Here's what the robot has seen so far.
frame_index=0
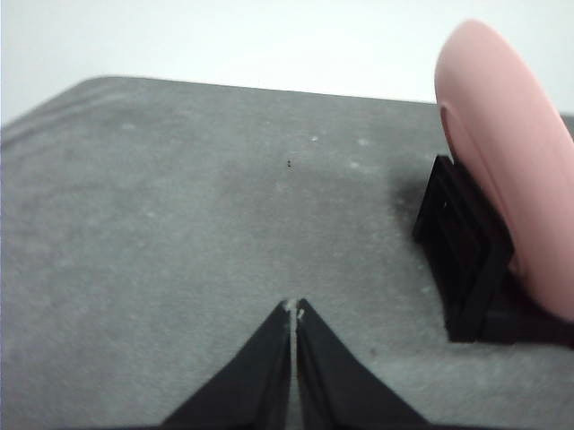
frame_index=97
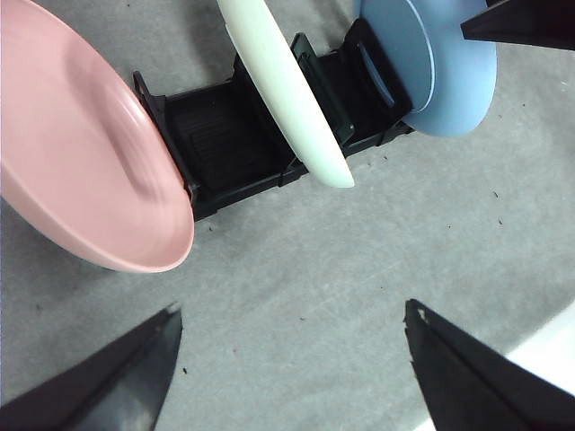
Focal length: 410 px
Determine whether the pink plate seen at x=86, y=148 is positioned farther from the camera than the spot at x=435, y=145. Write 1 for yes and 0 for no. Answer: 0
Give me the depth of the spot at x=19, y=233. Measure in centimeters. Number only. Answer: 33.0
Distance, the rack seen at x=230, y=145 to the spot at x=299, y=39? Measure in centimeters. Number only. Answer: 11.9
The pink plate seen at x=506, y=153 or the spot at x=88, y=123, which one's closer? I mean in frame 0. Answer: pink plate seen at x=506, y=153
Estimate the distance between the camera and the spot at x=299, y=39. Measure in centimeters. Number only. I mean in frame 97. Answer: 38.7
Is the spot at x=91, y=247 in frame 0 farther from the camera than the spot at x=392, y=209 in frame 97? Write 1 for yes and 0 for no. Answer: 0
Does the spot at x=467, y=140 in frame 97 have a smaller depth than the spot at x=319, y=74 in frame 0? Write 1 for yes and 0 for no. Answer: 1
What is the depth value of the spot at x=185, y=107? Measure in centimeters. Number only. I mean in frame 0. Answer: 60.0
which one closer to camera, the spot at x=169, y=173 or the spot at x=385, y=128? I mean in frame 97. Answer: spot at x=169, y=173
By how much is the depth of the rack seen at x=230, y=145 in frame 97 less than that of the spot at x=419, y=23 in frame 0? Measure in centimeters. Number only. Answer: 24.0
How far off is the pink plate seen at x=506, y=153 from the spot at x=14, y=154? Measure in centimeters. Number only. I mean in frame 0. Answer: 47.2
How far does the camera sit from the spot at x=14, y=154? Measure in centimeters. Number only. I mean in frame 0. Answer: 44.0
